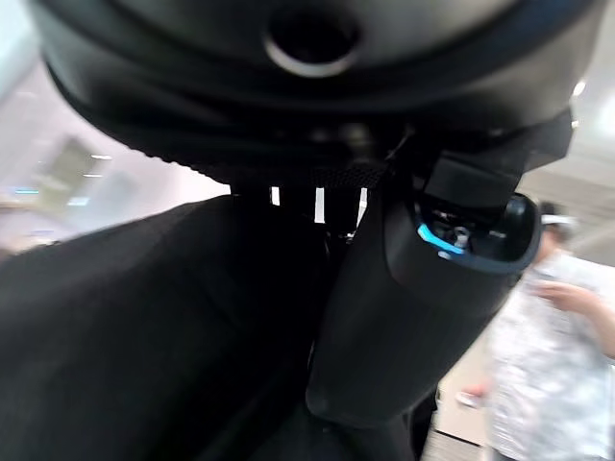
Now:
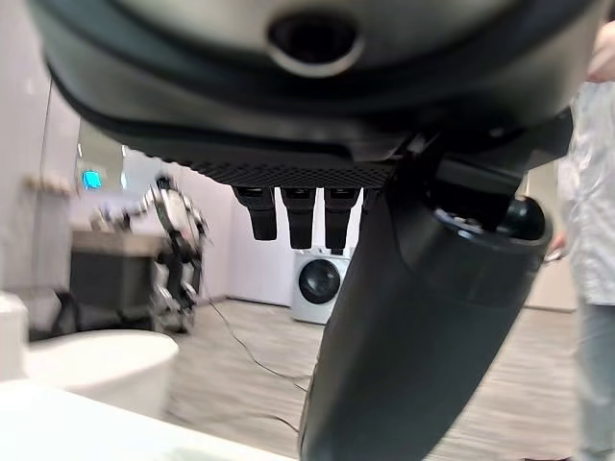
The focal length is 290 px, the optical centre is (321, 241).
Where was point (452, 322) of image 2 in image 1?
on the gripper
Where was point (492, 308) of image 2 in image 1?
on the gripper
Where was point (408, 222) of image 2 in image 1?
on the gripper
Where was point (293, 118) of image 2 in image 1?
on the gripper
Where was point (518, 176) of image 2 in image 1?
on the gripper
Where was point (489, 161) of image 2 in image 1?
on the gripper
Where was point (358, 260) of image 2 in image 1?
on the gripper
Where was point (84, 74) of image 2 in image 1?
on the gripper
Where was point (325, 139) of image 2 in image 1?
on the gripper
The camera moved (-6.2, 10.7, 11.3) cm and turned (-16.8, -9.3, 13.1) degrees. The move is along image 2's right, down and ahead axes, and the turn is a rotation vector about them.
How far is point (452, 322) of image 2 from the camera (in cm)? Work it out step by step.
Same point in image 1: it moves with the camera, so can't triangulate
Depth ≈ 6.5 cm
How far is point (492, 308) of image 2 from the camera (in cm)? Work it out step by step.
Same point in image 1: it moves with the camera, so can't triangulate
Depth ≈ 6.4 cm
